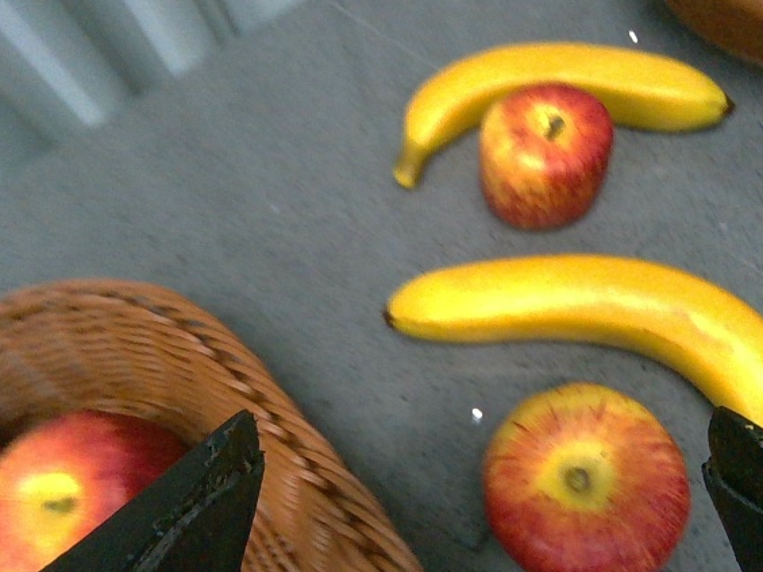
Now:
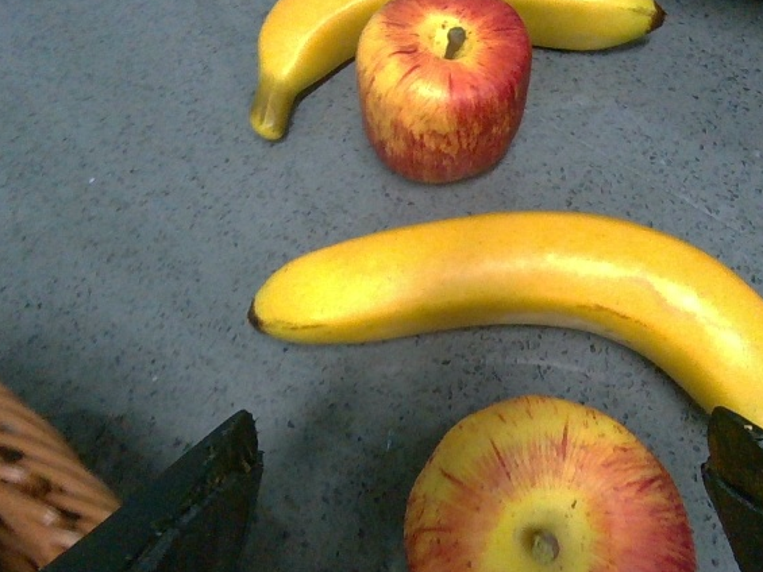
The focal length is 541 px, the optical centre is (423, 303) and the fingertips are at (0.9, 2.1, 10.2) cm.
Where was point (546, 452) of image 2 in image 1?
[587, 416]
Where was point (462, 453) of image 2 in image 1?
[528, 411]
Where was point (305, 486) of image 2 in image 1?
[411, 443]
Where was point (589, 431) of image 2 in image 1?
[620, 406]
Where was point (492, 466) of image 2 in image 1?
[548, 420]
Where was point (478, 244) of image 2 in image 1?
[557, 276]
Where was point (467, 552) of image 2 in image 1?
[525, 474]
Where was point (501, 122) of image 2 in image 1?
[585, 187]
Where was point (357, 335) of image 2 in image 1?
[459, 335]
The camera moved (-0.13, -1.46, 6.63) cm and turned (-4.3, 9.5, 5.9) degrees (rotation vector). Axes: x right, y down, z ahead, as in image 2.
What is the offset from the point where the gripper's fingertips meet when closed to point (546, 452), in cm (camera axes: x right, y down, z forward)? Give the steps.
In image 1: (587, 416)
Lens distortion: small
Without the rotation = (587, 416) rotated by (4.3, -9.5, -5.9) degrees = (500, 359)
Disparity in y = 359 - 452 = -93 px
Pixels from centre = 359 - 303 = 56 px
Depth = (focal length * move down - pixels from centre * move ahead) / disparity = (541 * (-1.46) - 56 * 6.63) / (-93) = (-789.86 - 371.28) / (-93) = -1161.14 / (-93) = 12.5 cm
Right of the camera = (x - centre x) * depth / focal length = (546 - 423) * 12.5 / 541 = 2.8 cm
Down from the camera = (y - centre y) * depth / focal length = (452 - 303) * 12.5 / 541 = 3.4 cm
From the fingertips = (right, down, depth) - fingertips = (2.8, 3.4, 12.5) - (0.9, 2.1, 10.2) = (1.9, 1.3, 2.3) cm
Would closing now pinch that exact spot? no
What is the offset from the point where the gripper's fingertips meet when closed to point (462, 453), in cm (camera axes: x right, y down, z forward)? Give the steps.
In image 1: (528, 411)
Lens distortion: small
Without the rotation = (528, 411) rotated by (4.3, -9.5, -5.9) degrees = (445, 361)
Disparity in y = 361 - 453 = -92 px
Pixels from centre = 361 - 303 = 58 px
Depth = (focal length * move down - pixels from centre * move ahead) / disparity = (541 * (-1.46) - 58 * 6.63) / (-92) = (-789.86 - 384.54) / (-92) = -1174.4 / (-92) = 12.8 cm
Right of the camera = (x - centre x) * depth / focal length = (462 - 423) * 12.8 / 541 = 0.9 cm
Down from the camera = (y - centre y) * depth / focal length = (453 - 303) * 12.8 / 541 = 3.5 cm
From the fingertips = (right, down, depth) - fingertips = (0.9, 3.5, 12.8) - (0.9, 2.1, 10.2) = (0.0, 1.4, 2.6) cm
Would closing now pinch that exact spot? no
